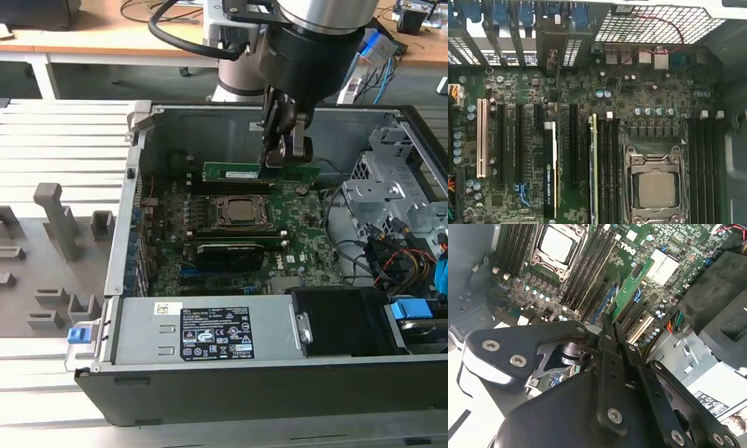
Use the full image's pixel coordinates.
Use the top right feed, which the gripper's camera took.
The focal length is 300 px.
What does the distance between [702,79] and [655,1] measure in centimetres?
19.2

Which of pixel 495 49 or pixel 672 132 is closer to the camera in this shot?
pixel 495 49

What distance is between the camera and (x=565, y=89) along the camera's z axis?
0.348 metres

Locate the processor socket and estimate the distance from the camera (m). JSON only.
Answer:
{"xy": [655, 187], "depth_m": 0.344}

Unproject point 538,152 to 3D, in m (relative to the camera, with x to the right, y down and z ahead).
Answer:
(-0.068, 0.046, 0.333)

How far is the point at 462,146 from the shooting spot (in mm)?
316

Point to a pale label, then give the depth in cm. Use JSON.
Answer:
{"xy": [555, 143], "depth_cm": 26.7}

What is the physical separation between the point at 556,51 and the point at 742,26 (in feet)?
0.555

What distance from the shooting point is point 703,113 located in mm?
354

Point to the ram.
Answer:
(595, 185)

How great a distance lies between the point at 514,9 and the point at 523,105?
132 mm

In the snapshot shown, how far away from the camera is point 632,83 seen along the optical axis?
1.187 feet

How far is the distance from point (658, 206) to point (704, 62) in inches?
6.91

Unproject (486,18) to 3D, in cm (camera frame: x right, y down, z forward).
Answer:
(-8.6, -7.2, 22.8)

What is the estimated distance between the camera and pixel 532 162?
0.330 meters

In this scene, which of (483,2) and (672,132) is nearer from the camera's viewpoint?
(483,2)

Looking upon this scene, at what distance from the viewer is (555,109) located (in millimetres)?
271

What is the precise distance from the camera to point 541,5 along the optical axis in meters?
0.227

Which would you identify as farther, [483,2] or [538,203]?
[538,203]

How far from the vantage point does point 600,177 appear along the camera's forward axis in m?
0.341
